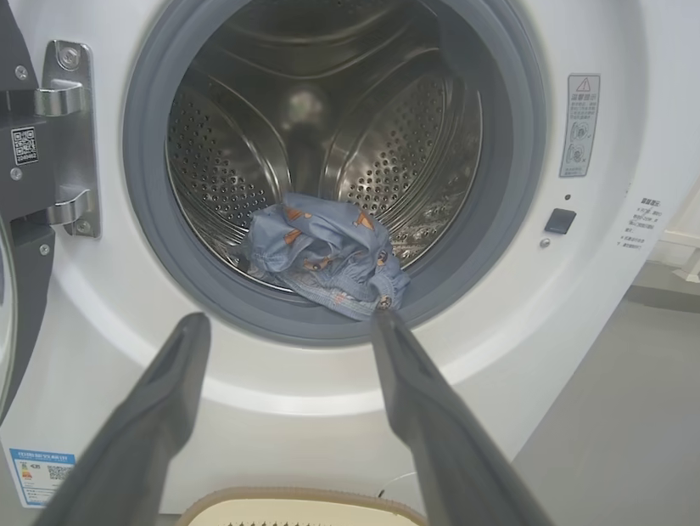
Which sits closer to the camera, the surface at (x=266, y=73) or the surface at (x=132, y=248), in this frame? Return JSON.

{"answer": "surface at (x=132, y=248)"}

Measure the straight-line distance from the surface at (x=266, y=73) to the surface at (x=268, y=264). Measure in inches. Return JSON.

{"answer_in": 12.6}

Please verify whether the lens is less than 20 inches from the surface at (x=78, y=60). Return JSON.

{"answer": true}

Please tell me whether the surface at (x=69, y=397) or the surface at (x=30, y=166) is farther from the camera. Return JSON.

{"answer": "surface at (x=69, y=397)"}

